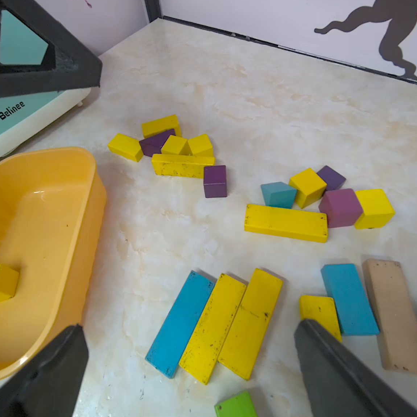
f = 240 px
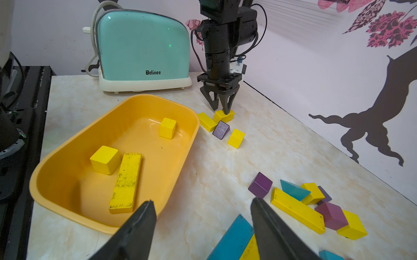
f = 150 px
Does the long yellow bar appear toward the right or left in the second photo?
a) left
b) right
b
